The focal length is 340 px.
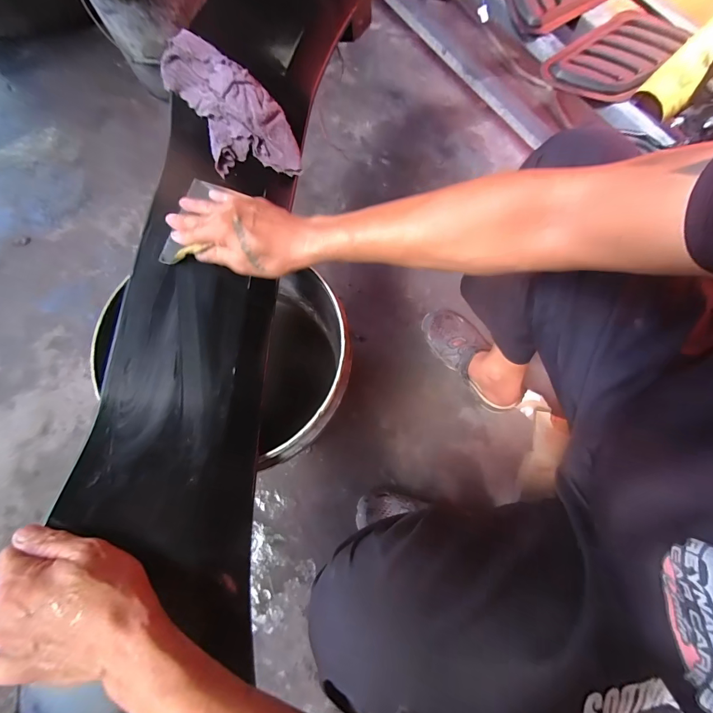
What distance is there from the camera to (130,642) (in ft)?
0.781

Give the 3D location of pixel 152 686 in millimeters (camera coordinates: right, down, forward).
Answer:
(-132, 213, 222)

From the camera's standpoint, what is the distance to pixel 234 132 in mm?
428

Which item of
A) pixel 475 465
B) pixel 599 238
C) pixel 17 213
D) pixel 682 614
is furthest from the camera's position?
pixel 17 213

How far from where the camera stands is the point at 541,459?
1.778 feet

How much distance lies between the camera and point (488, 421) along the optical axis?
753mm

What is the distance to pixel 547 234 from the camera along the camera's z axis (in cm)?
29.9

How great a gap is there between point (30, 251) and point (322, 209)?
2.361 ft

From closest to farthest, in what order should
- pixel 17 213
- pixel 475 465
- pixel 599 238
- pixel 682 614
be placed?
1. pixel 682 614
2. pixel 599 238
3. pixel 475 465
4. pixel 17 213

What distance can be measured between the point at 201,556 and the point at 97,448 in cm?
14.4

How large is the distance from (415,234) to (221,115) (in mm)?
298

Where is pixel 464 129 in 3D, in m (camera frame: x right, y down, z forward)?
(0.299, -0.629, 0.955)

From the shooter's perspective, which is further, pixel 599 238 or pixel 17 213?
pixel 17 213

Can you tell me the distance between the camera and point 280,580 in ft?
2.171

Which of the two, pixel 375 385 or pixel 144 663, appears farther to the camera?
pixel 375 385

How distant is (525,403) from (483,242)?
41.9cm

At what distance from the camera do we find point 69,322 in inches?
31.20

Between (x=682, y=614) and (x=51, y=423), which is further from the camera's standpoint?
(x=51, y=423)

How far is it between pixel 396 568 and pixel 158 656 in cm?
17.1

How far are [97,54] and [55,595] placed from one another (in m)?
1.342

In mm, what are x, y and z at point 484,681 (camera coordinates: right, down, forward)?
(87, 220, 233)

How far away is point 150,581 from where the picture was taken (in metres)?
0.279

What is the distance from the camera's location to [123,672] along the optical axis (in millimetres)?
232
